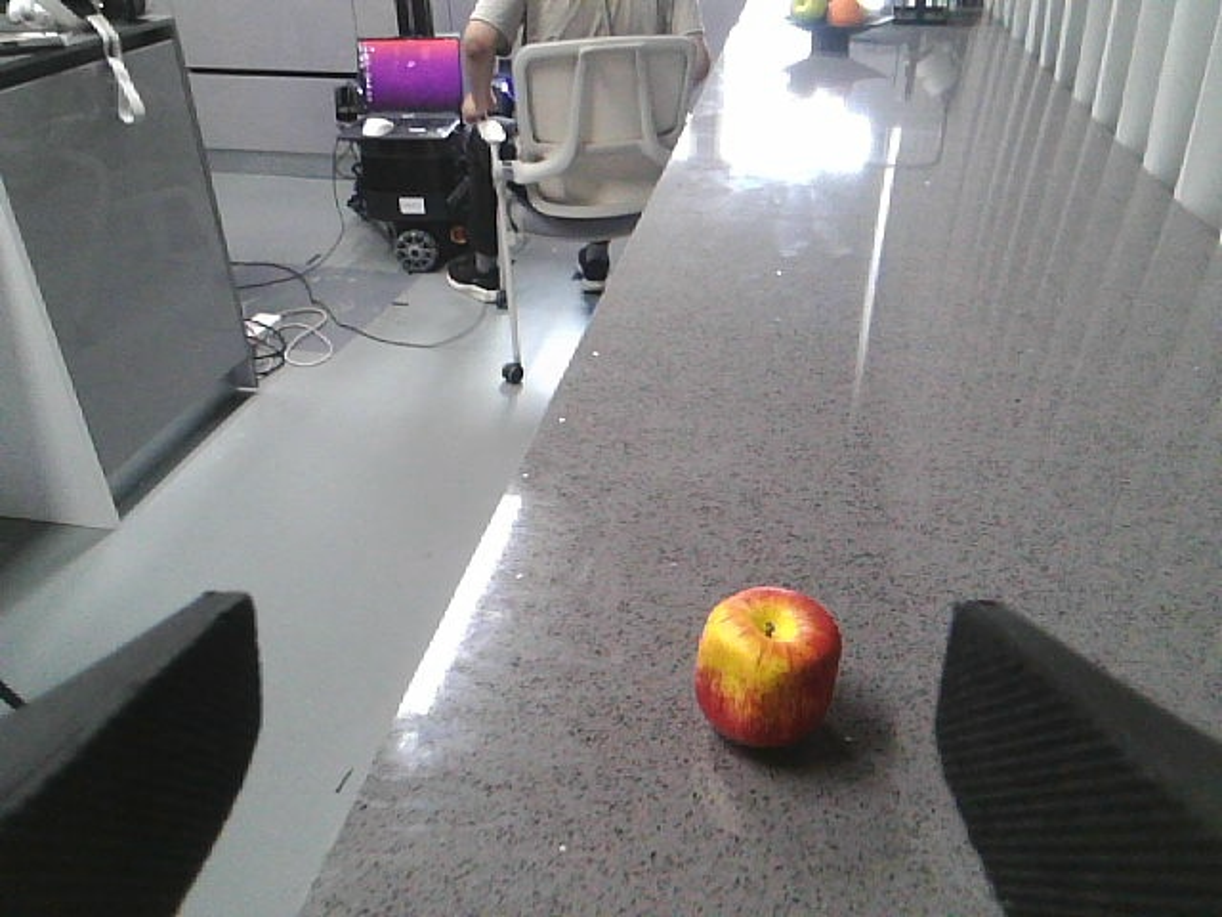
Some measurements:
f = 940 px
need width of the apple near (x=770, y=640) 6.6 cm
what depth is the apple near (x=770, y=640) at 44.7 cm
